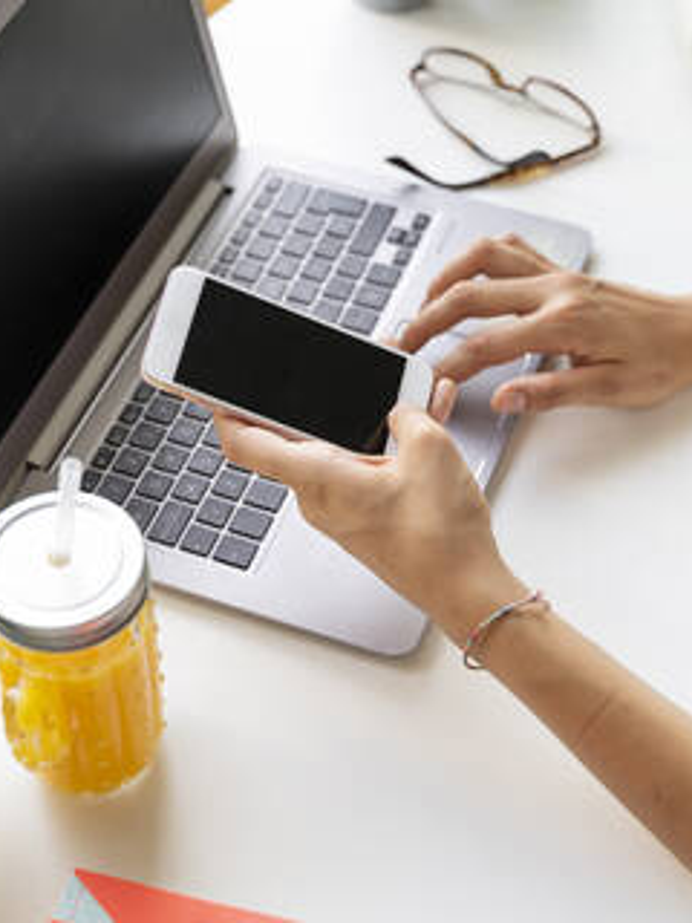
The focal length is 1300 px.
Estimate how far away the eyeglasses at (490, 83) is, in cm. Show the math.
Edge pixels: (386, 157), (591, 156)
True size ≈ 18.2 cm
Size in the image = √((591 − 386)² + (157 − 156)²) = 205 px
Distance from the camera = focal length × true size / size in the image = 1300 × 18.2 / 205 = 115.4 cm
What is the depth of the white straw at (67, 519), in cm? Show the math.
Edge pixels: (73, 457), (57, 567)
True size ≈ 5.7 cm
Size in the image = √((73 − 57)² + (567 − 457)²) = 111 px
Distance from the camera = focal length × true size / size in the image = 1300 × 5.7 / 111 = 66.8 cm
